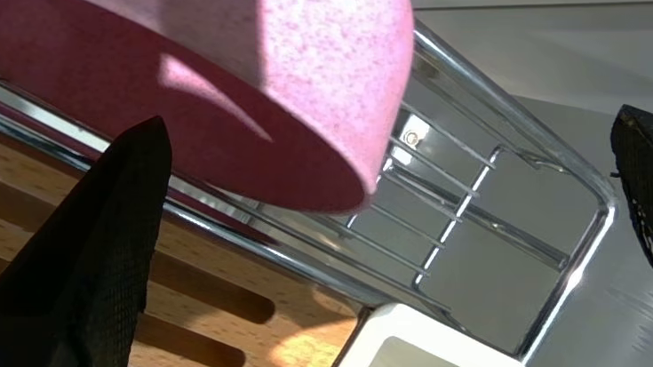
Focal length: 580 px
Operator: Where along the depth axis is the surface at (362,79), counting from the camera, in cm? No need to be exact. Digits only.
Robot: 10
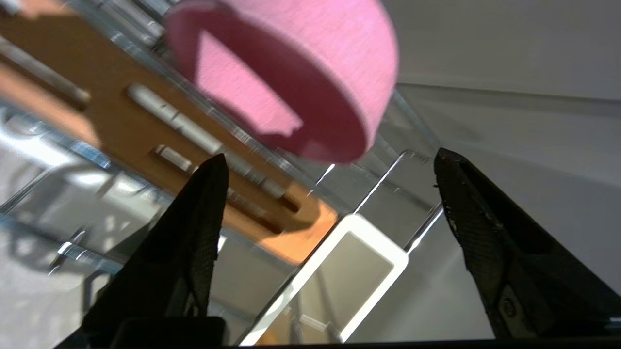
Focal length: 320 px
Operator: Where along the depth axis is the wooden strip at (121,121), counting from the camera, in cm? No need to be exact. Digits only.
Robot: 14
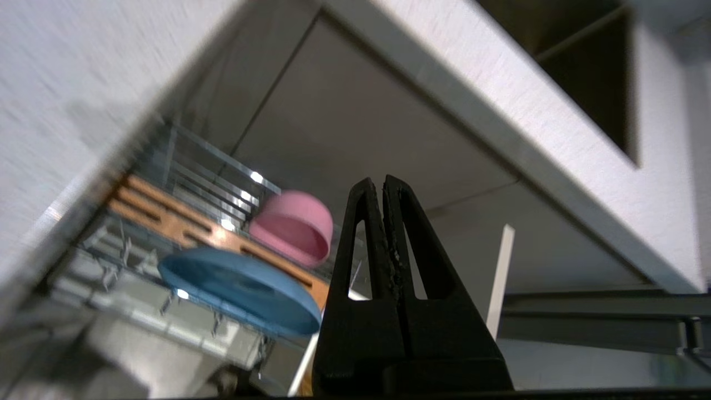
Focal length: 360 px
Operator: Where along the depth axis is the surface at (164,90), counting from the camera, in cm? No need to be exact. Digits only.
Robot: 19
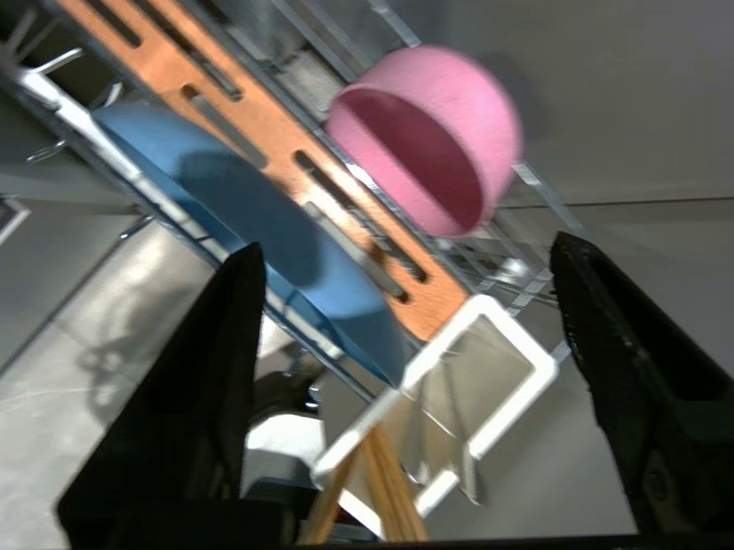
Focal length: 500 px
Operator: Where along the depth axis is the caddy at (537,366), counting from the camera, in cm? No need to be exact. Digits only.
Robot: 31
